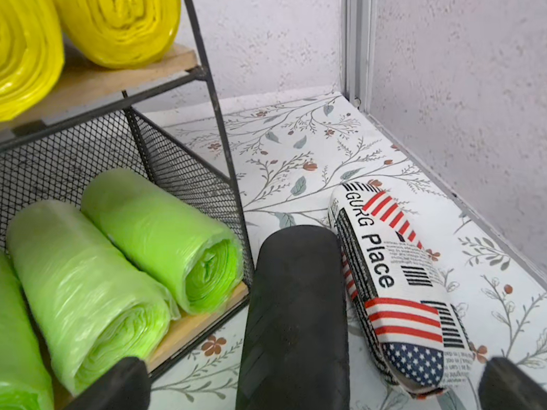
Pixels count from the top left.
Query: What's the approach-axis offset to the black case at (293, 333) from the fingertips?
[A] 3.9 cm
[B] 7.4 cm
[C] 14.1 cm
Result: [B]
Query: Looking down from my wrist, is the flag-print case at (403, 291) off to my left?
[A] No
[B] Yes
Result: [A]
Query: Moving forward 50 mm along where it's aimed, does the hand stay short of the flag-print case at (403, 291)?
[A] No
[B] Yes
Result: [B]
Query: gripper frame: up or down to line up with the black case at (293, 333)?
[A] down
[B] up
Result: [A]
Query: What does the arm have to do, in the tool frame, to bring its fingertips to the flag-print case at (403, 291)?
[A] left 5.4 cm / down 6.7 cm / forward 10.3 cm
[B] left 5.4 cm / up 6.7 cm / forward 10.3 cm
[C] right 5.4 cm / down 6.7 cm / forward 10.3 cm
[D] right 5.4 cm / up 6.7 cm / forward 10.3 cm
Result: [C]
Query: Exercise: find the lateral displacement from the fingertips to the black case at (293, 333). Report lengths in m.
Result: left 0.012 m
